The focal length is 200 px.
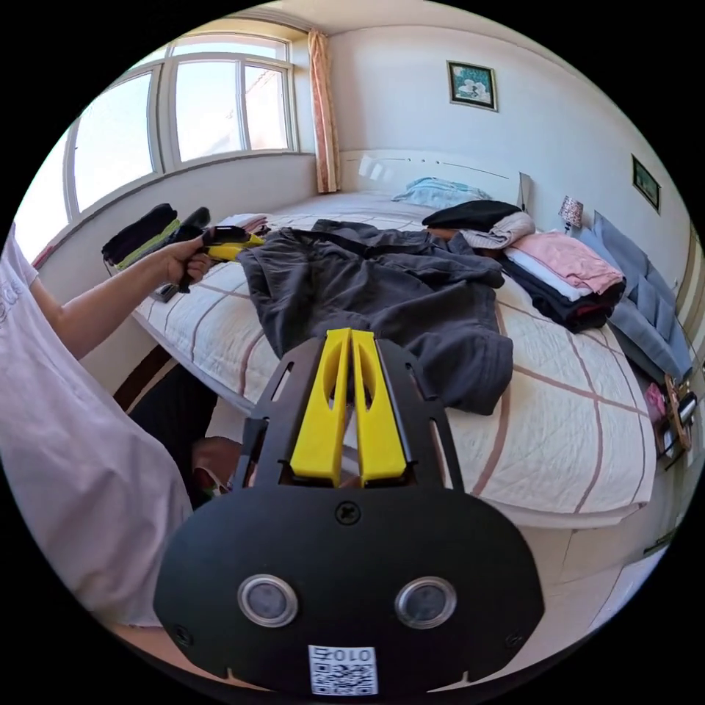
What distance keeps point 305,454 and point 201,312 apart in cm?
47.5

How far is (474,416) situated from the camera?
0.685ft

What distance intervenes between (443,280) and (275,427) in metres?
0.37

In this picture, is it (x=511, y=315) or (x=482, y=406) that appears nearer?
(x=482, y=406)

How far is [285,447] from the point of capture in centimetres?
6.4

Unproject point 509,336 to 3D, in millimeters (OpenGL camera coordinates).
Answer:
(257, 38, -282)

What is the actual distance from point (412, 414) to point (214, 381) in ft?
1.34

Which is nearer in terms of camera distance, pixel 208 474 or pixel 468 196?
pixel 208 474

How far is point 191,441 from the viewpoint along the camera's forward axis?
1.301 feet

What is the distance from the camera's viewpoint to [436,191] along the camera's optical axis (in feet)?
4.14

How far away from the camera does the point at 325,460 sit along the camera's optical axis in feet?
0.20

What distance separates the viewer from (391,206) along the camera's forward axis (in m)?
1.18

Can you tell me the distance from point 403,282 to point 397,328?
0.12 m

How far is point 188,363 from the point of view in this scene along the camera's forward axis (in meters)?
0.39

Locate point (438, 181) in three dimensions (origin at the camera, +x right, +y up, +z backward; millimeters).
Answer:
(757, 1579, -1326)

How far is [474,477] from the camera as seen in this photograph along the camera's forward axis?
0.19 meters

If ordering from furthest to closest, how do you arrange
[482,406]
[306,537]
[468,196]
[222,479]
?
[468,196] → [222,479] → [482,406] → [306,537]

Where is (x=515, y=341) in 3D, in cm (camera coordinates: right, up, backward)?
(26.4, 3.0, -27.4)

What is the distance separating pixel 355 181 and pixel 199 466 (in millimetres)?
2642

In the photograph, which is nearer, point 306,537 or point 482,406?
point 306,537

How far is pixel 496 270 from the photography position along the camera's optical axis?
0.31m

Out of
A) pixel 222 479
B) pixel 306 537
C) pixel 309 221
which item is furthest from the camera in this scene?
pixel 309 221

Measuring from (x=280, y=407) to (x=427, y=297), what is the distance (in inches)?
9.80
